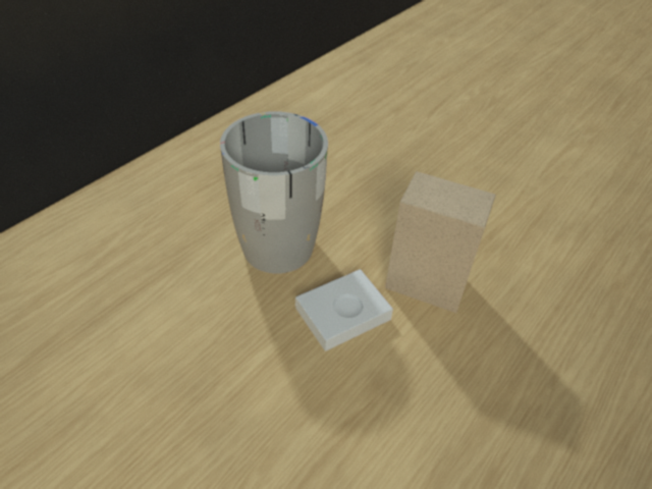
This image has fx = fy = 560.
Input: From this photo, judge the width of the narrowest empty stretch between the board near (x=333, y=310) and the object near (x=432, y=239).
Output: 1.5 centimeters.
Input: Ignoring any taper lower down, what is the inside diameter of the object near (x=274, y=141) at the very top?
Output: 7.9 centimeters.
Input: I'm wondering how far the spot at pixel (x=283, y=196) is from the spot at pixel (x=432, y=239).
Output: 12.2 centimeters.
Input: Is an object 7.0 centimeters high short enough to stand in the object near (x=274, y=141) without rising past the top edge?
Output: Yes.
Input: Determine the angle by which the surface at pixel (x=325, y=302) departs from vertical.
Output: 90 deg.
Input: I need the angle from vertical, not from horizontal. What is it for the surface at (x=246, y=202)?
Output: 2 deg.
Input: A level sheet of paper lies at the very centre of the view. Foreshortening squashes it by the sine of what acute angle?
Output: 46 deg.
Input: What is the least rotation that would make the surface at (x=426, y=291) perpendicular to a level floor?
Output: 0 deg.
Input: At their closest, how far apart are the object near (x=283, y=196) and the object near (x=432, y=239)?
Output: 6.7 centimeters.
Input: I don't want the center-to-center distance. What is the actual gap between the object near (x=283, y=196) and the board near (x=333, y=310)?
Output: 3.6 centimeters.
